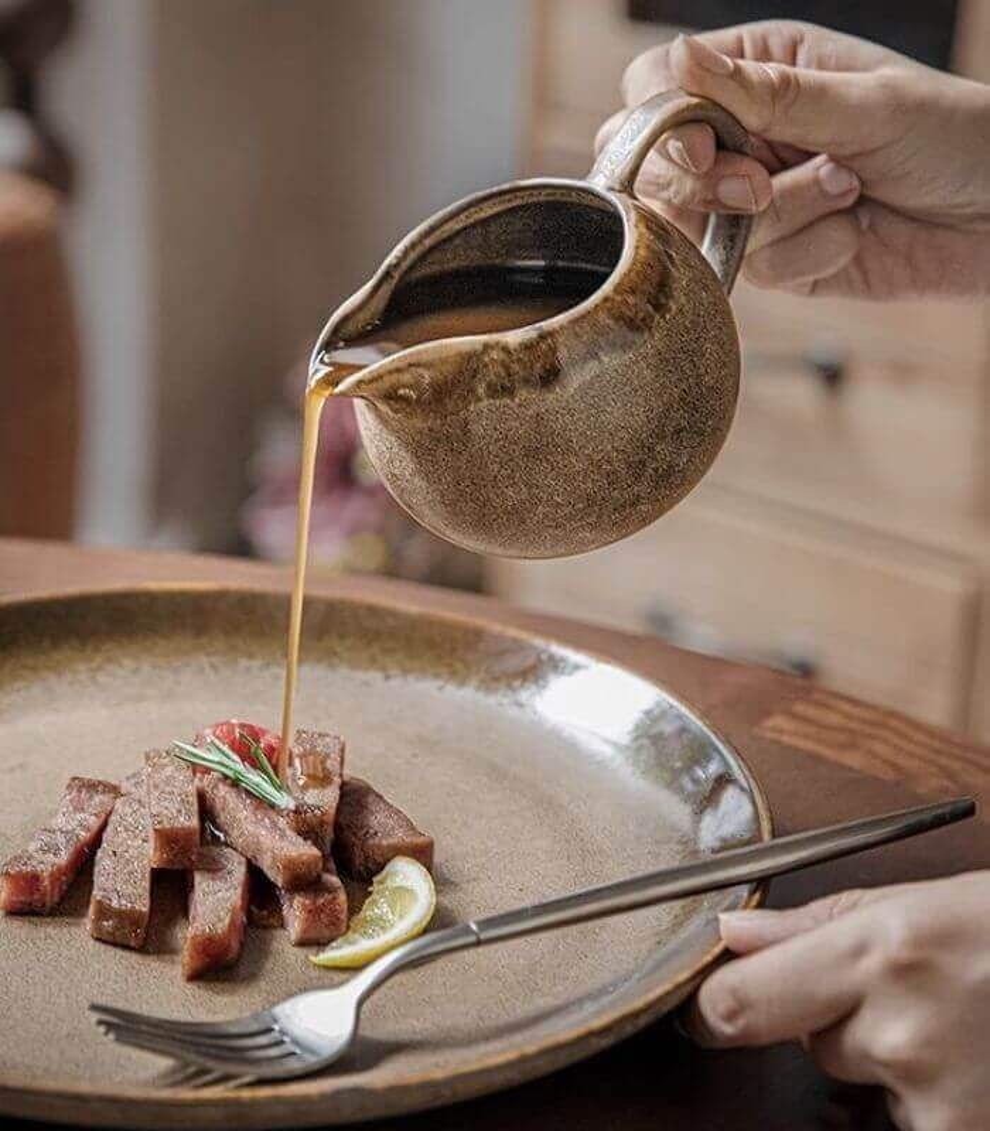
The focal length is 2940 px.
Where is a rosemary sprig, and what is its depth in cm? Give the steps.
Pixel: (239, 769)
Endpoints: (176, 741), (294, 800)
Span in pixels = sqrt((294 - 176)^2 + (800 - 741)^2) = 132 px
Real span ≈ 3.3 cm
Depth = focal length * real span / span in pixels = 2940 * 3.3 / 132 = 73.5 cm
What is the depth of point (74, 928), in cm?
69.7
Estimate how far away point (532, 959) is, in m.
0.687
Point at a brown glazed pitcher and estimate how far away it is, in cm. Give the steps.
Pixel: (557, 376)
Endpoints: (426, 525), (740, 126)
Span in pixels = sqrt((740 - 426)^2 + (525 - 126)^2) = 508 px
Real span ≈ 12.1 cm
Depth = focal length * real span / span in pixels = 2940 * 12.1 / 508 = 70.0 cm
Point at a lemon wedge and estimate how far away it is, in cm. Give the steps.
Pixel: (385, 916)
Endpoints: (334, 967), (427, 872)
Span in pixels = sqrt((427 - 334)^2 + (967 - 872)^2) = 133 px
Real span ≈ 3.2 cm
Depth = focal length * real span / span in pixels = 2940 * 3.2 / 133 = 70.7 cm
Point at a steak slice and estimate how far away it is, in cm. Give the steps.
Pixel: (123, 875)
Endpoints: (118, 945), (132, 793)
Span in pixels = sqrt((132 - 118)^2 + (945 - 793)^2) = 153 px
Real span ≈ 3.6 cm
Depth = focal length * real span / span in pixels = 2940 * 3.6 / 153 = 69.2 cm
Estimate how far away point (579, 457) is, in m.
0.695
